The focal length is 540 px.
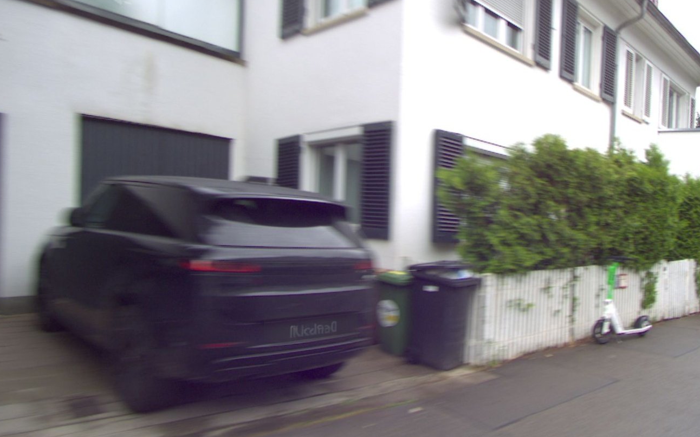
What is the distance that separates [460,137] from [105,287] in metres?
4.94

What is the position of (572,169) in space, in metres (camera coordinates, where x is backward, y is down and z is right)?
(-6.53, -0.60, 2.79)

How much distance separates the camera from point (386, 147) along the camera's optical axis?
706cm

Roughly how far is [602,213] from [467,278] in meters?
2.76

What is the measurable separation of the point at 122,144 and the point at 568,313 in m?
6.73

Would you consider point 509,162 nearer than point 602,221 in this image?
Yes

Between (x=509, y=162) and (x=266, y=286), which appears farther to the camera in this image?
(x=509, y=162)

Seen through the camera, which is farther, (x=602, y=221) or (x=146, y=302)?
(x=602, y=221)

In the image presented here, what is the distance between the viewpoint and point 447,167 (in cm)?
668

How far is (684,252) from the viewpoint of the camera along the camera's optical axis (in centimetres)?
974

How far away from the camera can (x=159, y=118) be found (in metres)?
8.70

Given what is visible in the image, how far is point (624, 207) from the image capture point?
24.3 ft

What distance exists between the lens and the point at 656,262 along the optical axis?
842 cm

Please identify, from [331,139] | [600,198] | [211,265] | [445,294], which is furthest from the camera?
[331,139]

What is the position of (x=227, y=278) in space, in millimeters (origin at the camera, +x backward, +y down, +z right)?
(-3721, 390, -824)

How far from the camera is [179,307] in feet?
12.5

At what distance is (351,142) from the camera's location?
27.2ft

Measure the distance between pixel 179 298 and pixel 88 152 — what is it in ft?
16.5

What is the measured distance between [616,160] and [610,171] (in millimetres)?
639

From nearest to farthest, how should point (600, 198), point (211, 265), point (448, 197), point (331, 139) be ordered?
point (211, 265) → point (448, 197) → point (600, 198) → point (331, 139)

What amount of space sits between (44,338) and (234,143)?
14.5 ft

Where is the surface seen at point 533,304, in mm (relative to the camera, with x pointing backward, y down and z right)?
(-6266, 986, 2209)

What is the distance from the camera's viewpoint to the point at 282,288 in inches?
151
